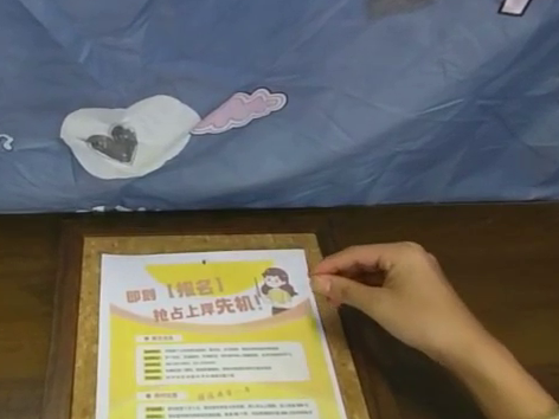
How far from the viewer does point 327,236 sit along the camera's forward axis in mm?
667

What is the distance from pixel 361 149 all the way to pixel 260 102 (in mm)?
124

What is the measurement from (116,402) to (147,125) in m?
0.262

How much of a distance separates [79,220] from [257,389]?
266 mm

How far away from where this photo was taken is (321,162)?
24.27 inches

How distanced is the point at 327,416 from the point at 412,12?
37.1 centimetres

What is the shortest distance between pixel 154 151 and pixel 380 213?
1.029 ft

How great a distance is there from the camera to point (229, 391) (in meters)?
0.530

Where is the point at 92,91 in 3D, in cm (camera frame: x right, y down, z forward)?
(-13.5, -9.6, 41.5)

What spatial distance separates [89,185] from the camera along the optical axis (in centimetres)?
55.9

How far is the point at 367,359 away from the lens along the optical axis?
1.899 ft

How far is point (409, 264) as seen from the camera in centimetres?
46.3

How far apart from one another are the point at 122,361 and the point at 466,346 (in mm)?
278

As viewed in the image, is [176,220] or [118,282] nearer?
[118,282]

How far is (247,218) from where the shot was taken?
0.685 metres

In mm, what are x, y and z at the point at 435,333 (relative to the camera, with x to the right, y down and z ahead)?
(100, 91, 437)

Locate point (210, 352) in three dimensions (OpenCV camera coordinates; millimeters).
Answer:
(-63, 145, 551)

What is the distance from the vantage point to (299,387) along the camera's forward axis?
21.50 inches

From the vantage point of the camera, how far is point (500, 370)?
0.426 metres
